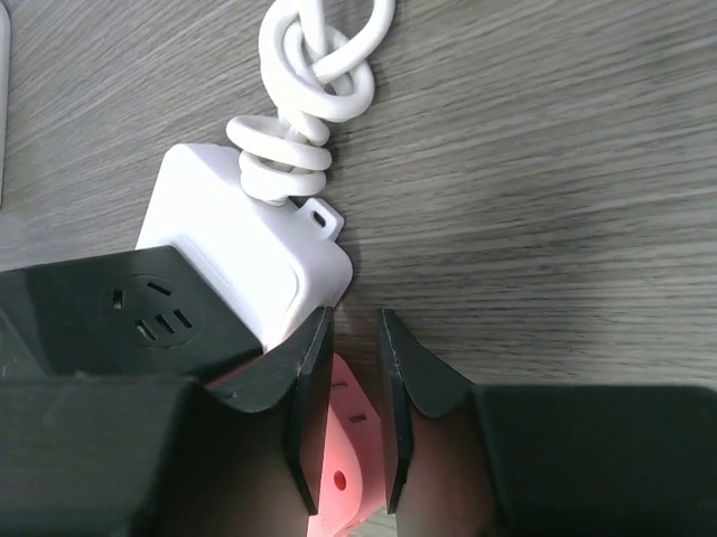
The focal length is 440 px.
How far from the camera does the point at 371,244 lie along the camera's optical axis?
0.495ft

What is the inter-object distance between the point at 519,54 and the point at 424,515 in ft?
0.37

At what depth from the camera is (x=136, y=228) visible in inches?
9.08

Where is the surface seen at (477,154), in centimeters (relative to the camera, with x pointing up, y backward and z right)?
(3.3, -12.6, 3.4)

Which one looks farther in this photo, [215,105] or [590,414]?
[215,105]

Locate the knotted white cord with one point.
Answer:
(314, 67)

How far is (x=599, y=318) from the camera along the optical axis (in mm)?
115

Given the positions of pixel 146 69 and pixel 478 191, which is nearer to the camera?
pixel 478 191

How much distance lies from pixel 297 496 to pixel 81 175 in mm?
246

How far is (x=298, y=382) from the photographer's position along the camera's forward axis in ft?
0.28

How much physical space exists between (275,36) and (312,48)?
0.036 ft

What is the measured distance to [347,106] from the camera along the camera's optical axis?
0.419 feet

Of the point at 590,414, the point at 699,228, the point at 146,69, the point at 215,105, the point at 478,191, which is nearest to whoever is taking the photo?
the point at 590,414

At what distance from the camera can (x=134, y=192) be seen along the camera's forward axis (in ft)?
0.74

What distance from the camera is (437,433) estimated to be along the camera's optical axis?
1.77 inches

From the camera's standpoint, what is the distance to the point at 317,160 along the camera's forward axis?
0.14 m

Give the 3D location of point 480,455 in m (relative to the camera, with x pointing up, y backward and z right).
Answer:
(-0.015, -0.035, 0.010)
